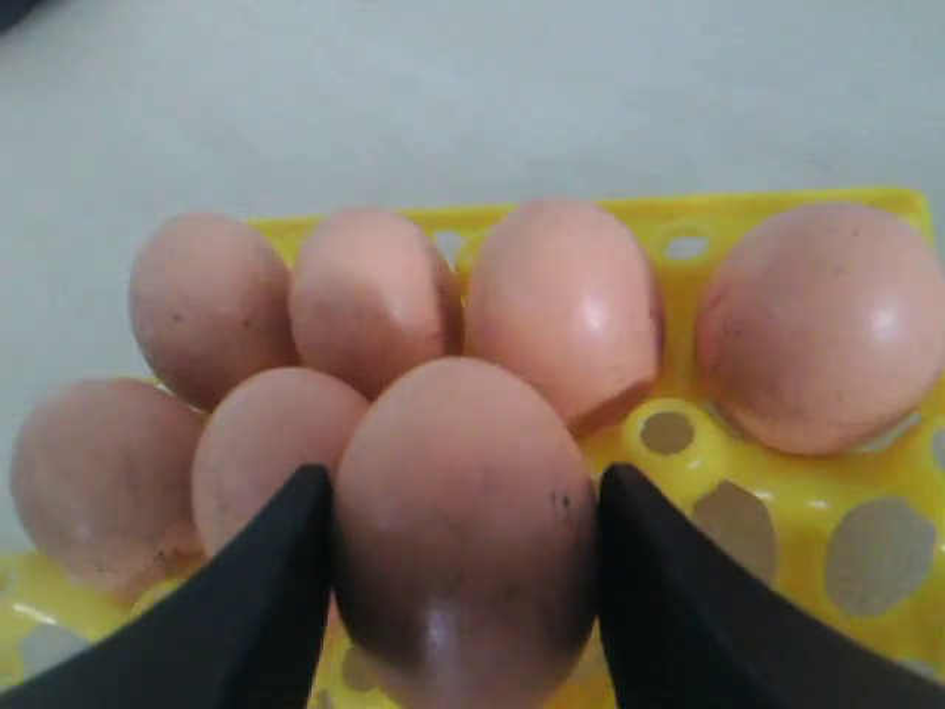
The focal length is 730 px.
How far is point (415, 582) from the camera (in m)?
0.096
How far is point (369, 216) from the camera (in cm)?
17.1
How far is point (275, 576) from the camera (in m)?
0.087
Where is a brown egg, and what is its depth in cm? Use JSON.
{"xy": [467, 520], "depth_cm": 9.6}
